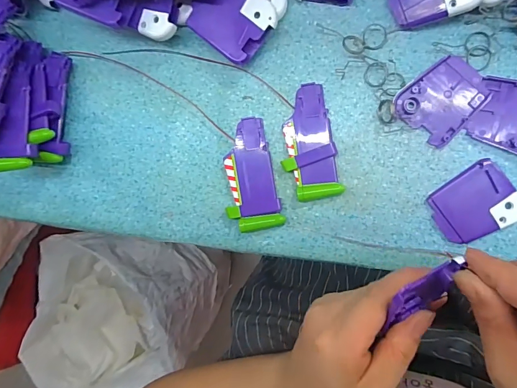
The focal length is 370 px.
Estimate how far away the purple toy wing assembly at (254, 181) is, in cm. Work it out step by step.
Edges: (242, 118), (268, 229)
Actual span ≈ 9.3 cm
Span in pixels = √((268 - 242)² + (229 - 118)²) = 114 px
Distance = focal length × actual span / span in pixels = 370 × 9.3 / 114 = 30.2 cm
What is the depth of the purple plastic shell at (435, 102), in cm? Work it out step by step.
Edges: (467, 63), (410, 127)
Actual span ≈ 6.5 cm
Span in pixels = √((467 - 410)² + (127 - 63)²) = 86 px
Distance = focal length × actual span / span in pixels = 370 × 6.5 / 86 = 28.0 cm
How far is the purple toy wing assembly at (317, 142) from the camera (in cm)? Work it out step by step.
Edges: (302, 85), (327, 198)
Actual span ≈ 9.3 cm
Span in pixels = √((327 - 302)² + (198 - 85)²) = 116 px
Distance = focal length × actual span / span in pixels = 370 × 9.3 / 116 = 29.7 cm
